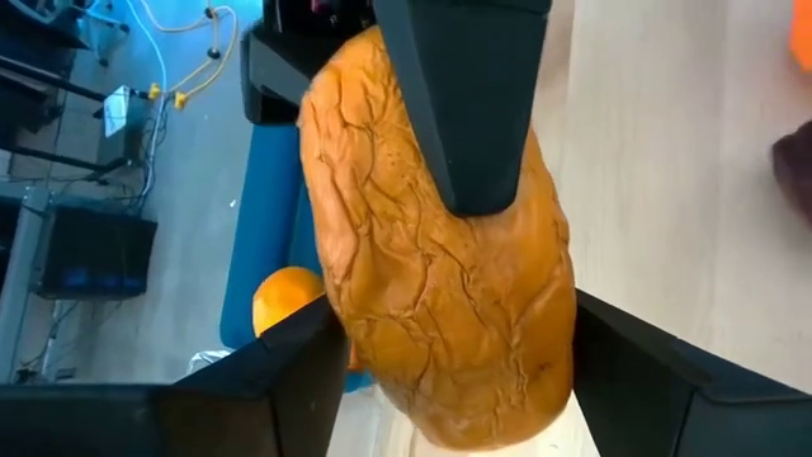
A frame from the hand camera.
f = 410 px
Question: how do i move the hand so it points straight at the wrinkly orange-brown bread roll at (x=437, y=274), left/right and up/down
Answer: left by 0.5cm, up by 2.4cm

